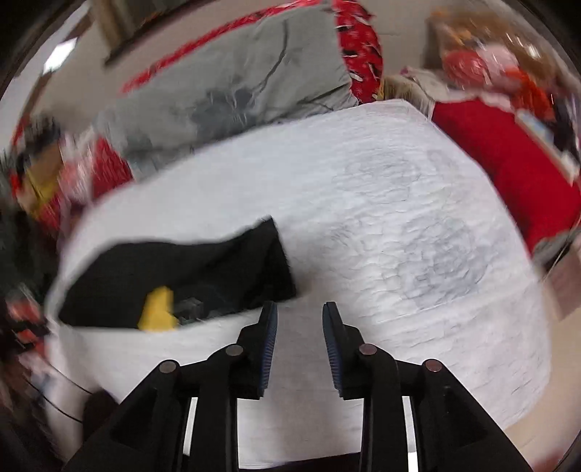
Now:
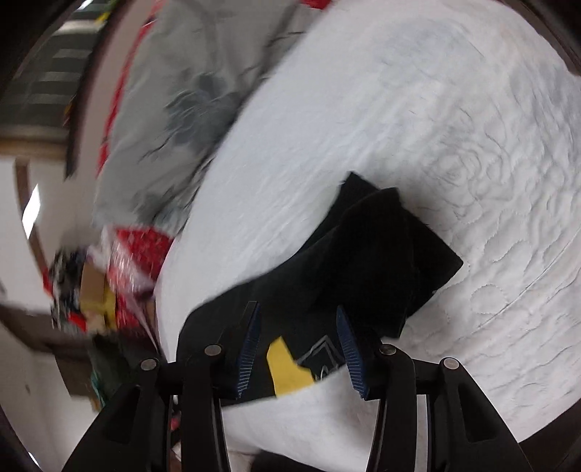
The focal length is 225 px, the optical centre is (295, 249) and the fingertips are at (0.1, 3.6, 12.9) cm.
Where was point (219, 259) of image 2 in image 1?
[156, 218]
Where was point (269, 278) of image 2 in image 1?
[184, 248]
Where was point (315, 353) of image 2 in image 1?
[182, 305]
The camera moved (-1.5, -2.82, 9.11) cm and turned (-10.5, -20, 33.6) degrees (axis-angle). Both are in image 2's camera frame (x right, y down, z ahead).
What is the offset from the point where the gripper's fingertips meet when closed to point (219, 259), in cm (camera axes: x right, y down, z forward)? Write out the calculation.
Same point in image 1: (156, 218)
Lens distortion: too large to triangulate
Depth by eye ~ 30.7 cm
Right of the camera ~ -10.8 cm
Down from the camera ~ 1.4 cm
From the fingertips = (right, down, depth) - fingertips = (-10.8, 1.4, 30.7) - (0.1, 3.6, 12.9) = (-10.9, -2.2, 17.8) cm
Between the fingers? no
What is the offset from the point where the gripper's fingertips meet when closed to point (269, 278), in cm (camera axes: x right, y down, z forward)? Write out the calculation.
Same point in image 1: (184, 248)
Lens distortion: too large to triangulate
Depth by eye ~ 22.1 cm
Right of the camera ~ -2.7 cm
Down from the camera ~ 2.9 cm
From the fingertips = (right, down, depth) - fingertips = (-2.7, 2.9, 22.1) - (0.1, 3.6, 12.9) = (-2.8, -0.7, 9.2) cm
Between the fingers? no
